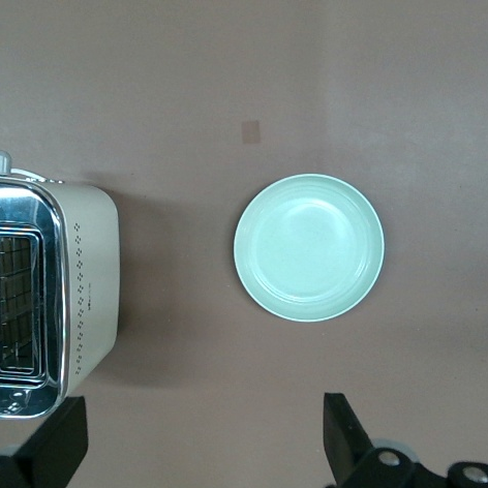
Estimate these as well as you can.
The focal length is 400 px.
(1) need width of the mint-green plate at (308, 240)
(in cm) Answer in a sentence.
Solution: Side to side, the width of the mint-green plate at (308, 240) is about 20.0 centimeters.
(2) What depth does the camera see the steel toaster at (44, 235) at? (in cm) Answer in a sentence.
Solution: Looking through the camera, the steel toaster at (44, 235) is about 38.2 centimeters away.
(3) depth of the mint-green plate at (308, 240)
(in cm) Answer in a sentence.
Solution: The scene depth at the mint-green plate at (308, 240) is 54.7 centimeters.
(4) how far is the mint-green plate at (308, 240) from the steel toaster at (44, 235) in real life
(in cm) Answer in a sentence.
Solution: The steel toaster at (44, 235) and the mint-green plate at (308, 240) sit about 32.7 centimeters from each other.
